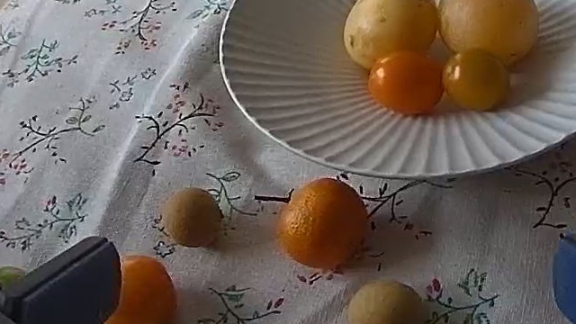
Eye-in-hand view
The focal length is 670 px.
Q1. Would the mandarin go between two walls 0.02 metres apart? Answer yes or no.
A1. No.

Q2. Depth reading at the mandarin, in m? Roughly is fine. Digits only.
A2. 0.26

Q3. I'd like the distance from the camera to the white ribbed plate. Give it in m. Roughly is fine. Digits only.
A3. 0.34

